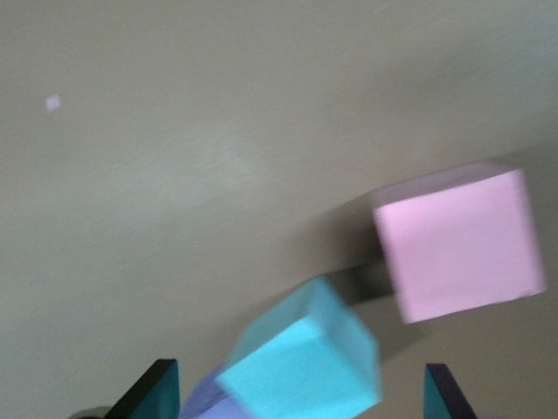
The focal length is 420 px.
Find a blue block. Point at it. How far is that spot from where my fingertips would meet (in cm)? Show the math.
Where the fingertips would meet: pixel (302, 385), depth ≈ 16.4 cm
Blue block: pixel (301, 370), depth ≈ 21.1 cm
Ahead = object depth - fingertip depth = 21.1 - 16.4 = 4.7 cm
Right of the fingertips ≈ -0.3 cm
Down from the fingertips ≈ 1.0 cm
Distance = √(ahead² + right² + down²) = √(4.7² + (-0.3)² + 1.0²) = 4.8 cm
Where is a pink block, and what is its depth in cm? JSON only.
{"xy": [456, 228], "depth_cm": 19.1}
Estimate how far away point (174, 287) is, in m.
0.27
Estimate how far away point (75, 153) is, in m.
0.26
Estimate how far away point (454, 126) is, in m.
0.24
